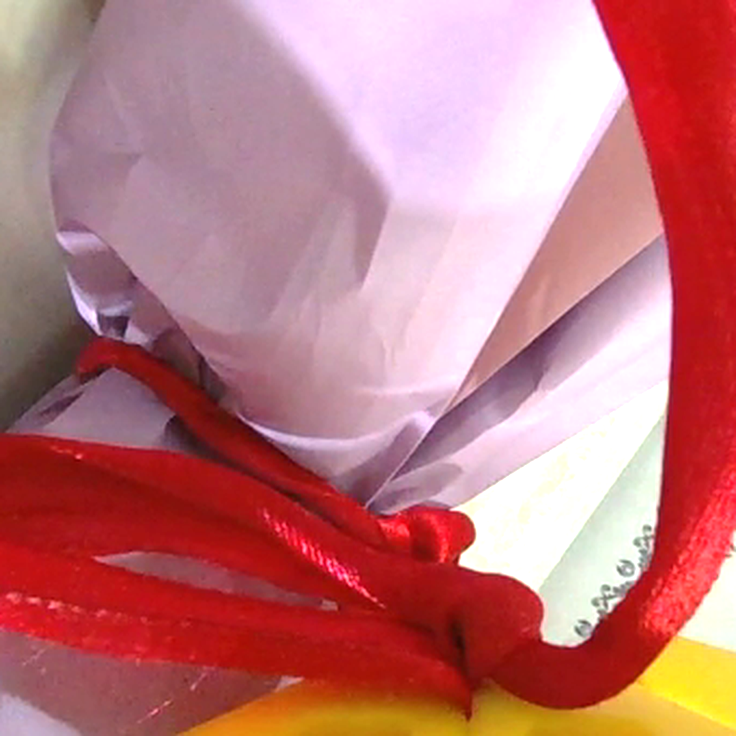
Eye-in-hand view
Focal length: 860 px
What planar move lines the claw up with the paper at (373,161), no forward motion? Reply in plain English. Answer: 0.9 centimetres to the left and 5.5 centimetres up, then it's aligned.
